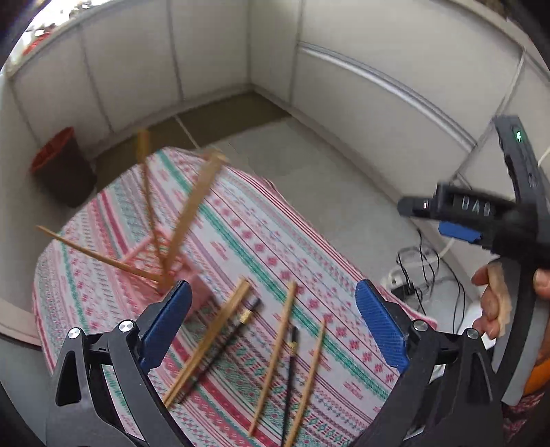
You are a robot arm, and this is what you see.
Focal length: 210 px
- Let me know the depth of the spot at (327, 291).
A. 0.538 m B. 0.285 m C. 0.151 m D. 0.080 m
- B
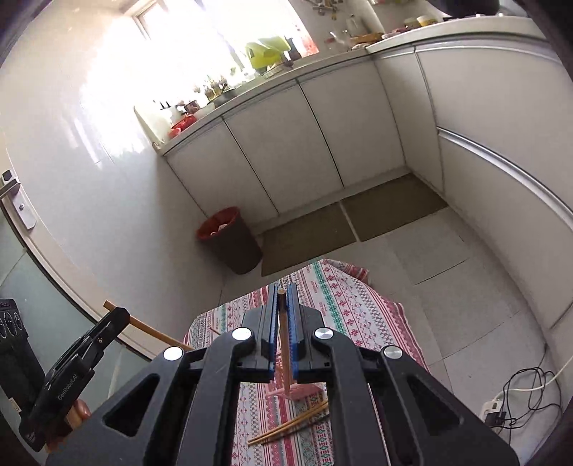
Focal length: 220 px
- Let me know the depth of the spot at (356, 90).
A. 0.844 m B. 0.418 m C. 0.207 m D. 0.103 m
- A
